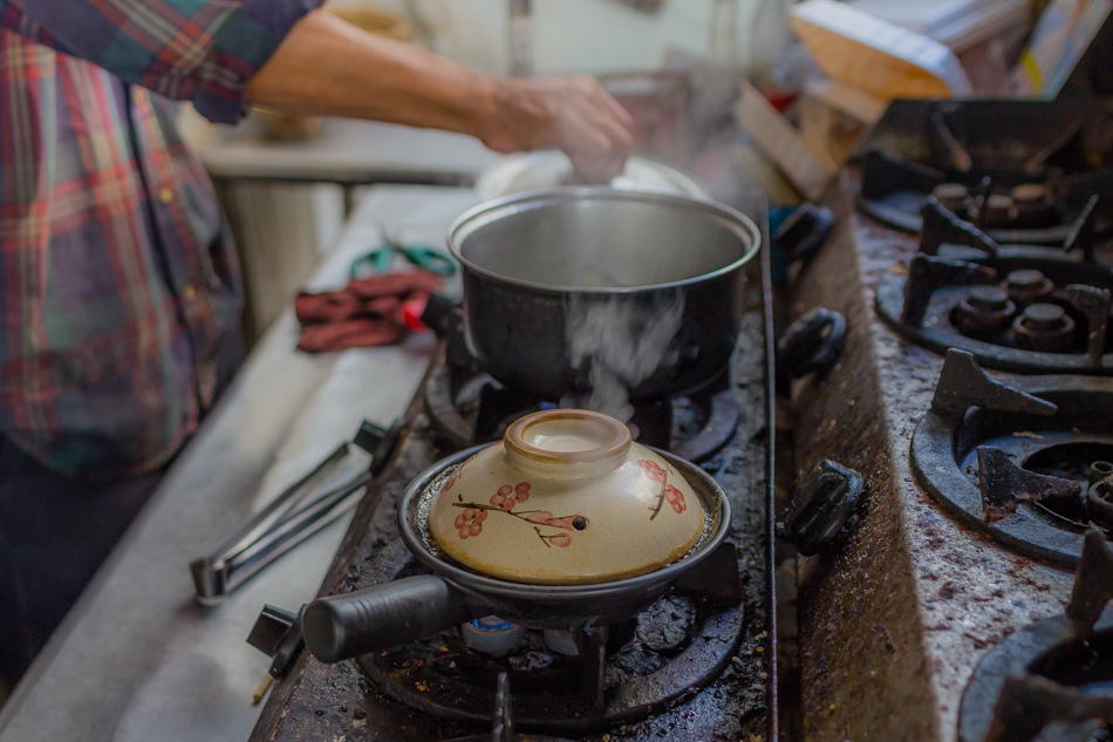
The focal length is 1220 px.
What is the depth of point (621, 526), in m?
0.700
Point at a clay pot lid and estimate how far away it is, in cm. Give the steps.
Pixel: (565, 505)
Opposite edges: (431, 505), (701, 505)
Apparent size = 701 - 431 = 270 px
Physical size: about 15.8 cm
Depth = focal length * physical size / apparent size = 1220 * 15.8 / 270 = 71.4 cm
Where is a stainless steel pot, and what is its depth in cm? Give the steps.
Pixel: (492, 594)
Opposite edges: (306, 619), (724, 538)
Apparent size = sqrt((724 - 306)^2 + (619 - 538)^2) = 426 px
Physical size: about 23.9 cm
Depth = focal length * physical size / apparent size = 1220 * 23.9 / 426 = 68.4 cm
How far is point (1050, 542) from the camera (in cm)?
73.3
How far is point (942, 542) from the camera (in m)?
0.745
